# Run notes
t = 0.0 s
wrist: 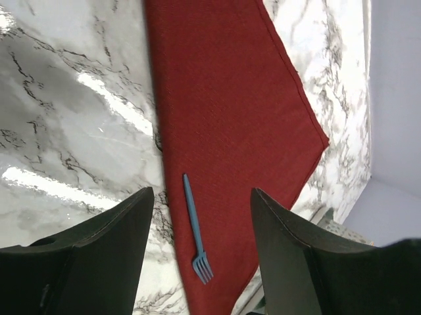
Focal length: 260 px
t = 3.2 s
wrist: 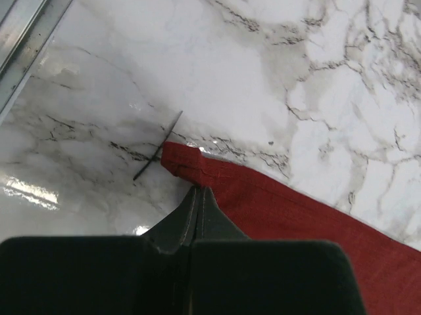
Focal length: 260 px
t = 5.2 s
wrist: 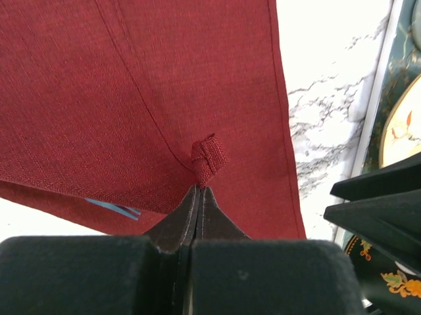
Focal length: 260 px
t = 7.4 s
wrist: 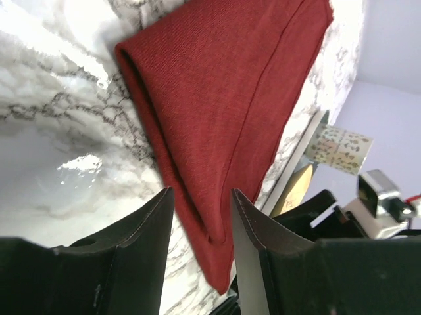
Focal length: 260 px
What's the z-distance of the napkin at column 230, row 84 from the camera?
Estimated at 21.9 cm.

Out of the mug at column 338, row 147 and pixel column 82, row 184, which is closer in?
Pixel column 82, row 184 is closest.

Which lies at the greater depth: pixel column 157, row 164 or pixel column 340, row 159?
It would be pixel column 340, row 159.

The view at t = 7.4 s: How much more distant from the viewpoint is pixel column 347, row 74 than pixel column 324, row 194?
34.9 cm farther.

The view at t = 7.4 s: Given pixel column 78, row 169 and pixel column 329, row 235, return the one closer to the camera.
Pixel column 78, row 169 is the nearer one.

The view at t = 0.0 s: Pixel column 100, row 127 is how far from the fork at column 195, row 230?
16.7 cm or so.

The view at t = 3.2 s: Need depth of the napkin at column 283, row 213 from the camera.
The camera is 20.1 cm from the napkin at column 283, row 213.

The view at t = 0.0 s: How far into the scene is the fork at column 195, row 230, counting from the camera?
Roughly 29.7 cm.

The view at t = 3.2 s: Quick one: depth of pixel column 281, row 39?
About 16.8 cm.

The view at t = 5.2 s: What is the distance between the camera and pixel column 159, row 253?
I'd estimate 4.2 cm.

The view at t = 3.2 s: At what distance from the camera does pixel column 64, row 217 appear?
14.5 cm from the camera.

